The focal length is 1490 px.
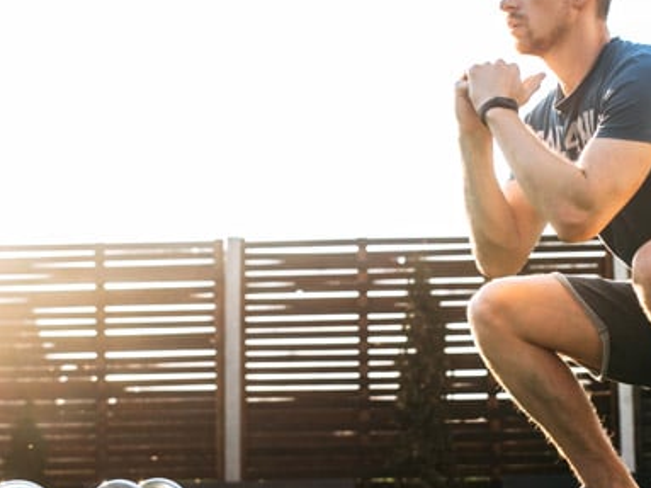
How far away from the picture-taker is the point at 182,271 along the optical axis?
10.5m

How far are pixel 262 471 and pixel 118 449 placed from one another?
103 centimetres

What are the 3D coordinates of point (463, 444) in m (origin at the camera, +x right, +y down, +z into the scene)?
(0.93, 1.35, 10.03)

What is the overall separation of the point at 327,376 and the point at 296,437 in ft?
1.53

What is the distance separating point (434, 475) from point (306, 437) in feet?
3.19

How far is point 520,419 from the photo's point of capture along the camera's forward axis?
33.0ft

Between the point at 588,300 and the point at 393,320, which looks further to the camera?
the point at 393,320

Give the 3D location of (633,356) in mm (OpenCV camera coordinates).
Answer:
(797, 291, 3832)

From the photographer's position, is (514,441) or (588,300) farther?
(514,441)

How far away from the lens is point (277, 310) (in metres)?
10.4

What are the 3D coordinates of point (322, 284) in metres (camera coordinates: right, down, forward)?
(-0.02, 0.28, 10.32)

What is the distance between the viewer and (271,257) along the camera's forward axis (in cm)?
1036

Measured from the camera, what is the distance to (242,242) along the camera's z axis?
34.2ft

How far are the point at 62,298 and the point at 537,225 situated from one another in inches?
274

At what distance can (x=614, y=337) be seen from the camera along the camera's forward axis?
3.81 metres

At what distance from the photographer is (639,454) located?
9921 millimetres

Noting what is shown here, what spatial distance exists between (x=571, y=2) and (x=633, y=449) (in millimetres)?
6671

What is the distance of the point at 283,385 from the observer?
10.3 metres

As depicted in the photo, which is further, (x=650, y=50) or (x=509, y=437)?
(x=509, y=437)

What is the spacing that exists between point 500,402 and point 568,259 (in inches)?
43.8

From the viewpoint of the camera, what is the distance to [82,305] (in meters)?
10.6
